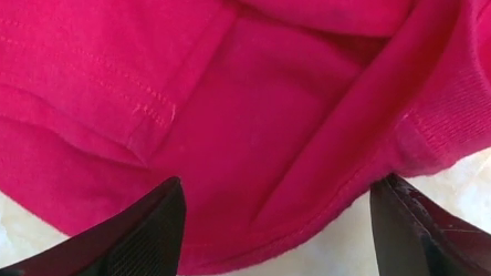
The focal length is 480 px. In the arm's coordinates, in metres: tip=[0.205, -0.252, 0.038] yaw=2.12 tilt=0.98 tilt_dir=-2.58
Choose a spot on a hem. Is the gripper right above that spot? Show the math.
Hem: pixel (296, 231)
Where the gripper would land: (283, 186)
Offset right in the picture: about 0.004 m
Offset up in the picture: about -0.013 m
Picture right, in the arm's axes = (cos(yaw), sin(yaw)) = (cos(2.12), sin(2.12)) = (-0.522, 0.853)
Picture up, in the arm's axes = (-sin(yaw), cos(yaw)) = (-0.853, -0.522)
Move = offset right * picture right + offset up * picture up = 0.004 * (-0.522, 0.853) + (-0.013) * (-0.853, -0.522) = (0.009, 0.010) m
Goal = tip + move = (0.205, -0.252) + (0.009, 0.010) = (0.214, -0.242) m
Distance to move = sqrt(0.009^2 + 0.010^2) = 0.013 m
Lined up (within 0.02 m)? 0.013 < 0.02, so yes
